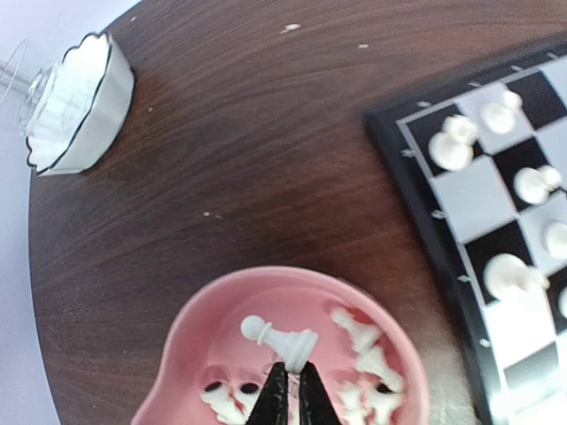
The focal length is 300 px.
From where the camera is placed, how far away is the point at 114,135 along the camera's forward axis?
218mm

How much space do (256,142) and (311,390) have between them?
0.142 meters

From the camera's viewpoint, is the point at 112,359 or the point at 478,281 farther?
the point at 112,359

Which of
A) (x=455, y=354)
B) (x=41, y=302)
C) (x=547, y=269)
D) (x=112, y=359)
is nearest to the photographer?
(x=547, y=269)

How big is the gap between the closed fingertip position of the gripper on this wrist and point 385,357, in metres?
0.049

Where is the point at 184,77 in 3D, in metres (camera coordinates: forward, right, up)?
(0.206, -0.084, 0.113)

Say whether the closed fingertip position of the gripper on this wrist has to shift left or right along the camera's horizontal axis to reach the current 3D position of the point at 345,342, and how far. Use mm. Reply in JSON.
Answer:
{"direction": "right", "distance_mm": 25}

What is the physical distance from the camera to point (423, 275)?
0.136 metres

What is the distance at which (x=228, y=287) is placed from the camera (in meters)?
0.130

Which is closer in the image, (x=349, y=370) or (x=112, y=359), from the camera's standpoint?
(x=349, y=370)

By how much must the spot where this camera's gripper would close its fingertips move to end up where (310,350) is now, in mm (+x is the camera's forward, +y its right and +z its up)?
(-8, 5, 14)

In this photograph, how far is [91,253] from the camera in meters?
0.216

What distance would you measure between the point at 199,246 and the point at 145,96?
14.5 cm

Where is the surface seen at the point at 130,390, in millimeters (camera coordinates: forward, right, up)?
(185, -127, -134)

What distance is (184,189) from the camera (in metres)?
0.189

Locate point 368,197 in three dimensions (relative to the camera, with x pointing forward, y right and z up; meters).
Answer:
(0.151, 0.040, 0.012)

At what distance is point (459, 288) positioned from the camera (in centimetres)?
11.6

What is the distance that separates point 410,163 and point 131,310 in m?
0.207

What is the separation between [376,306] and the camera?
105 millimetres

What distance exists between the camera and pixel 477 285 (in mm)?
113

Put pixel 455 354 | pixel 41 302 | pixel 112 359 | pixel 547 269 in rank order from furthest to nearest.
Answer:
pixel 41 302, pixel 112 359, pixel 455 354, pixel 547 269

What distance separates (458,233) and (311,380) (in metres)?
0.090

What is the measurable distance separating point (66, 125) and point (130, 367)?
0.731ft

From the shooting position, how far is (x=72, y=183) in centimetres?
24.0

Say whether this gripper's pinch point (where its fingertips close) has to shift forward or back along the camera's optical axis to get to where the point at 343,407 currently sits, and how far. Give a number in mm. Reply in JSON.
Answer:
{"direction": "forward", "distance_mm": 30}

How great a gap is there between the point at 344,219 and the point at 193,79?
0.515 ft
